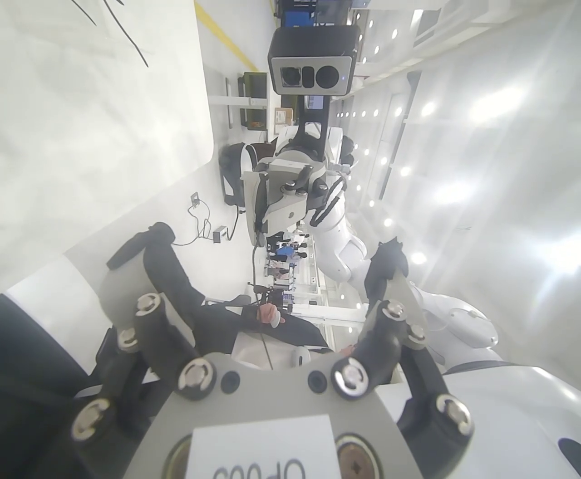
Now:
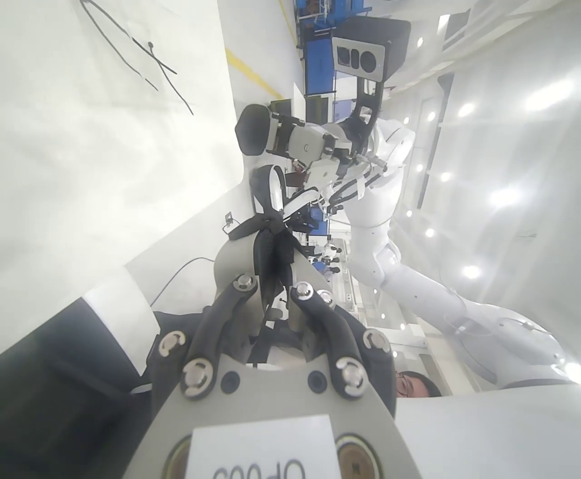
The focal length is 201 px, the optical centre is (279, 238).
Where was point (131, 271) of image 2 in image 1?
[73, 259]
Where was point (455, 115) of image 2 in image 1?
[418, 113]
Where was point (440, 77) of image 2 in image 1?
[409, 73]
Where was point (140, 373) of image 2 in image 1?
[88, 373]
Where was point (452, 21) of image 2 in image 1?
[425, 18]
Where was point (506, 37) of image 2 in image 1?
[468, 43]
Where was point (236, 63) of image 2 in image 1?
[205, 20]
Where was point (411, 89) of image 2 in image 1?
[383, 81]
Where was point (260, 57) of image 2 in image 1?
[233, 18]
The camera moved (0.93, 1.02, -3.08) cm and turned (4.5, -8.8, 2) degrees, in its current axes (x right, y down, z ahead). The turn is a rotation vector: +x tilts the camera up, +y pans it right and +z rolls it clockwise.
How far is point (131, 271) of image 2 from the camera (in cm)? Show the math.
Same point in image 1: (73, 259)
Lens distortion: small
With the camera's turn undone = (73, 259) rotated by (-4.5, 8.8, -2) degrees = (127, 277)
Shift in y = 277 − 271 = 6 px, too small to triangulate
Depth ≈ 97.6 cm
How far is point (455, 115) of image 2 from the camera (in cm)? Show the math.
Same point in image 1: (418, 113)
Lens distortion: small
With the camera's turn undone = (418, 113) rotated by (-4.5, 8.8, -2) degrees = (456, 114)
Shift in x = 456 − 455 = 1 px, too small to triangulate
Depth ≈ 449.1 cm
